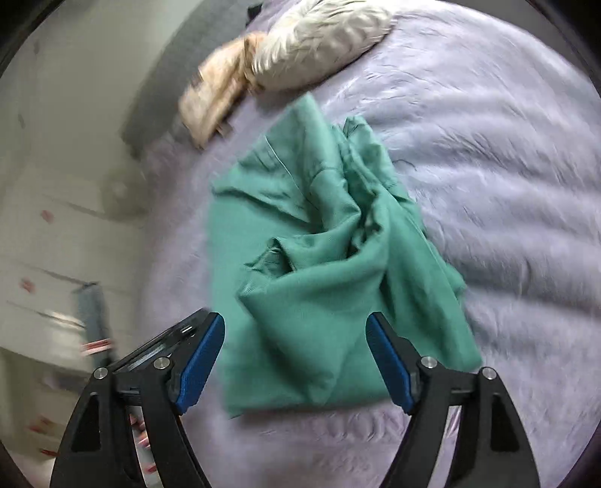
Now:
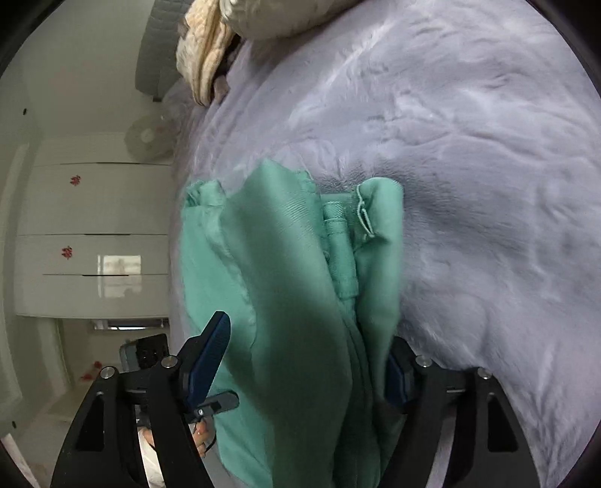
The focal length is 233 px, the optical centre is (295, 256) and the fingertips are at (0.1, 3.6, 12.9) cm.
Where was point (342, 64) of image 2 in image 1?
[334, 96]
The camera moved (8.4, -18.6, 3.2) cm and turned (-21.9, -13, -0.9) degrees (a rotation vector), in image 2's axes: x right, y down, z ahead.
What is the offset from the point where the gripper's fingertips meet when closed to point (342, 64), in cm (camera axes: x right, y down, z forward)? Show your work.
Same point in image 1: (334, 96)
Lens distortion: too large to triangulate
Depth ≈ 13.0 cm
Right of the camera ≈ 3.6 cm
Down from the camera ≈ -14.8 cm
From the fingertips = (right, down, depth) - fingertips = (3.6, -14.8, 13.0) - (0.1, 3.6, 12.9) = (3.5, -18.4, 0.1) cm
Between the fingers? no
